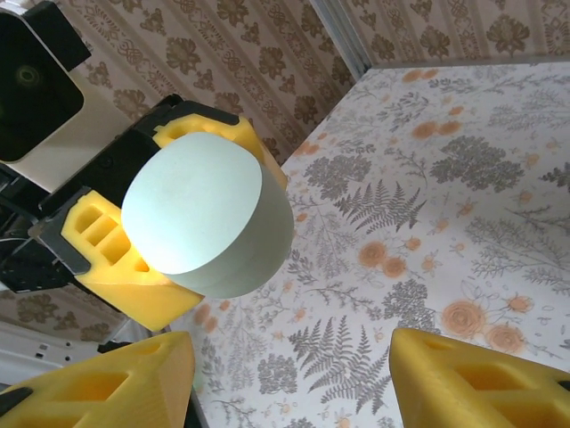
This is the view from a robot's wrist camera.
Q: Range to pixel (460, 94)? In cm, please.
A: 57.4
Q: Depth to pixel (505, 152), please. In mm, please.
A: 452
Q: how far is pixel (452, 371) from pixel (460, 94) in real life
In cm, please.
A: 61.2
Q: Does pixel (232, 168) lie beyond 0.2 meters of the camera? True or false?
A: false
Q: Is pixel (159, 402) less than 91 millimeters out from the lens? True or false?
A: true
